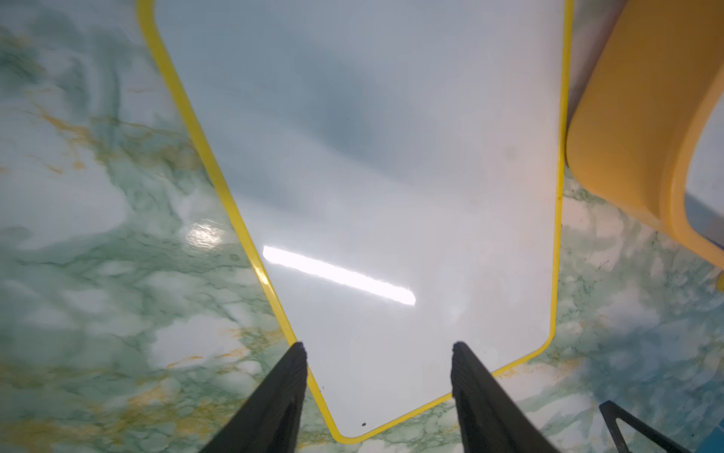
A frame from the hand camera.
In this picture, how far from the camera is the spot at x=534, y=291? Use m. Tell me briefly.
Relative to the camera, the spot at x=534, y=291 sits at a depth of 0.220 meters.

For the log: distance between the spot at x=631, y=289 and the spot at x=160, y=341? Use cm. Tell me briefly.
The spot at x=631, y=289 and the spot at x=160, y=341 sit about 40.5 centimeters from each other.

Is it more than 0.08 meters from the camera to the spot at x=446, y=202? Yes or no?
Yes.

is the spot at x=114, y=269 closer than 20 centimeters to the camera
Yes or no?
Yes.

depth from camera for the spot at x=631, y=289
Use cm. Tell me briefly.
The spot at x=631, y=289 appears at a camera distance of 26.0 centimeters.

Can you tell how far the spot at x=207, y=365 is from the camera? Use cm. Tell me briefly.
In this image, the depth of the spot at x=207, y=365 is roughly 16.1 centimeters.

